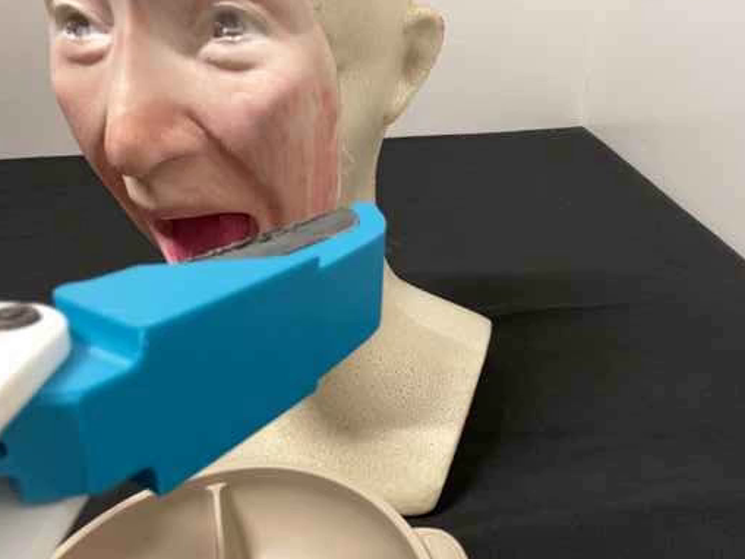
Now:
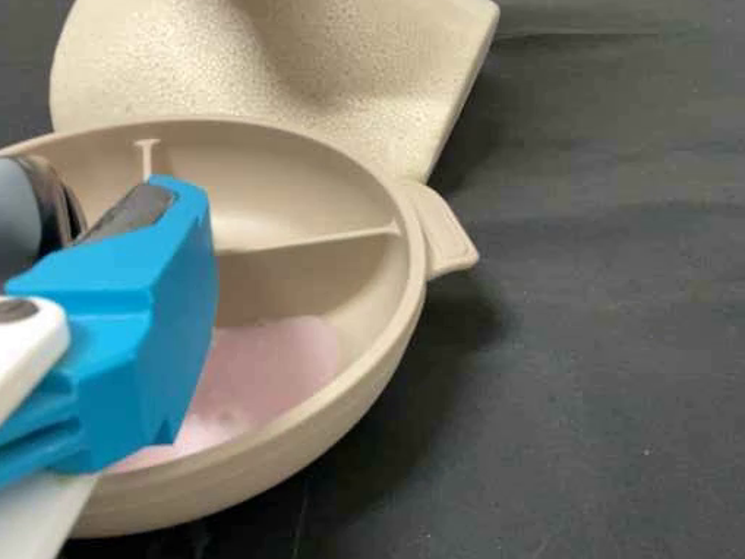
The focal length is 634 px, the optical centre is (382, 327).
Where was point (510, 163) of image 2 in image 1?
[515, 460]
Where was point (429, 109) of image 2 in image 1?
[440, 435]
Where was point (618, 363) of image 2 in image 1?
out of view
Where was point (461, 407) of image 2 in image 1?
out of view
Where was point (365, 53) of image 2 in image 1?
[386, 391]
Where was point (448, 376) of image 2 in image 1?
out of view
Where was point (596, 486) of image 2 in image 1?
out of view
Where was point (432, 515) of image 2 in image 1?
out of view
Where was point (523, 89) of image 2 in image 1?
[518, 374]
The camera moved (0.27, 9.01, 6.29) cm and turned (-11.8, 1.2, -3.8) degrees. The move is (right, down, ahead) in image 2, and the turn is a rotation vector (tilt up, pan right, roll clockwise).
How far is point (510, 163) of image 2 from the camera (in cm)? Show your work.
Match in image 1: (515, 460)
Lens distortion: small
With the camera's turn undone = (515, 460) rotated by (11.8, -1.2, 3.8) degrees = (494, 335)
Parallax in y = 335 − 163 = 172 px
Pixels from centre = 335 − 327 = 8 px
Depth = (focal length × move down − pixels from centre × move ahead) ÷ parallax = (634 × 9.01 − 8 × 6.29) ÷ 172 = (5712.34 − 50.32) ÷ 172 = 5662.02 ÷ 172 = 32.9 cm
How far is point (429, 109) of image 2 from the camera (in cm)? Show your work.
Match in image 1: (440, 435)
Lens distortion: small
With the camera's turn undone = (440, 435) rotated by (11.8, -1.2, 3.8) degrees = (423, 307)
Parallax in y = 307 − 109 = 198 px
Pixels from centre = 307 − 327 = -20 px
Depth = (focal length × move down − pixels from centre × move ahead) ÷ parallax = (634 × 9.01 − (-20) × 6.29) ÷ 198 = (5712.34 − (-125.8)) ÷ 198 = 5838.14 ÷ 198 = 29.5 cm
